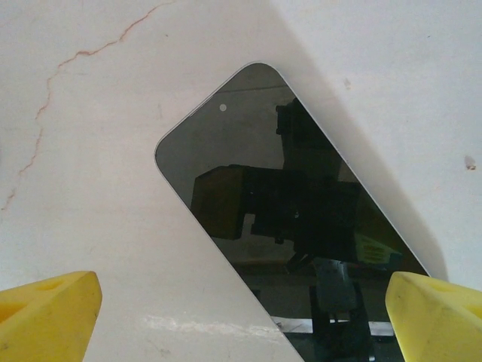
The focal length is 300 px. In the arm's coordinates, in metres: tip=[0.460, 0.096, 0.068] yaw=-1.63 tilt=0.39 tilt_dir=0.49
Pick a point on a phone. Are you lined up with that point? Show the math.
Phone: pixel (294, 226)
Where the gripper would land: (263, 241)
Offset right in the image ~ 0.014 m
Offset up in the image ~ 0.008 m
Image right, in the arm's axes = (cos(yaw), sin(yaw)) = (cos(-1.63), sin(-1.63)) = (-0.059, -0.998)
Image up, in the arm's axes = (-sin(yaw), cos(yaw)) = (0.998, -0.059)
Move = offset right * image right + offset up * image up = 0.014 * (-0.059, -0.998) + 0.008 * (0.998, -0.059) = (0.007, -0.014) m
New position = tip + move = (0.460, 0.096) + (0.007, -0.014) = (0.467, 0.082) m
Distance to move = sqrt(0.007**2 + (-0.014)**2) = 0.016 m
Lined up (within 0.02 m)? 0.016 < 0.02, so yes
